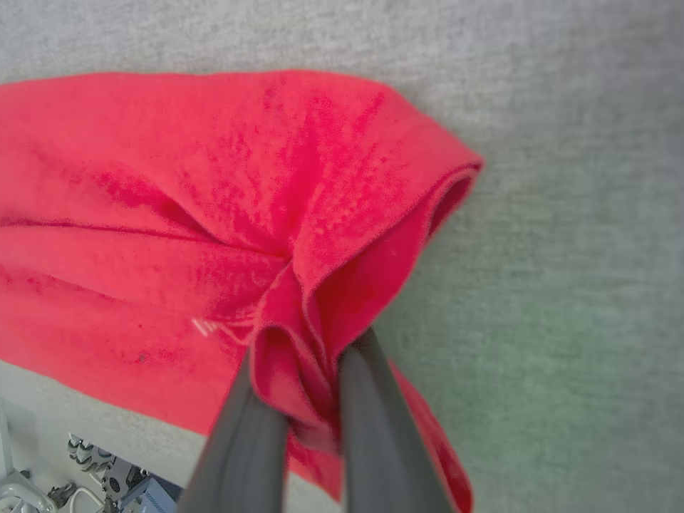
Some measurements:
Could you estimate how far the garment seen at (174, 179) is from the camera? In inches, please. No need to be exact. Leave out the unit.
4

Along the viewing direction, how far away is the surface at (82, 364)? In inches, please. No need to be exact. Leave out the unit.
6

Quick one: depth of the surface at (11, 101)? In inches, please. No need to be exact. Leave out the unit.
5

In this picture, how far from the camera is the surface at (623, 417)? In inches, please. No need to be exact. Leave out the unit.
3

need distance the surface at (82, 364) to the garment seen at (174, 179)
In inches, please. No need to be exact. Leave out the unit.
4

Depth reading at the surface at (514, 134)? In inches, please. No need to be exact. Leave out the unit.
3

